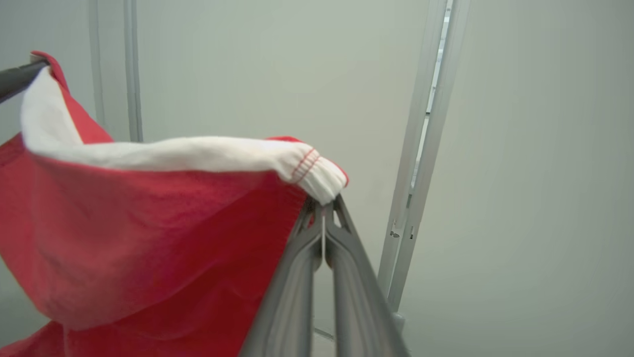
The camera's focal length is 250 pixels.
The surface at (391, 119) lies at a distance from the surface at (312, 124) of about 20 centimeters.
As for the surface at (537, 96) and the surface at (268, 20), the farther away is the surface at (268, 20).
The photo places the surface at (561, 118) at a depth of 46 centimeters.
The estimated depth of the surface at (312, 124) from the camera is 65 centimeters.
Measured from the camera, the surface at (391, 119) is 57 centimeters away.
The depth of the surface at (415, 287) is 63 centimeters.
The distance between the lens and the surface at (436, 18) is 48 centimeters.
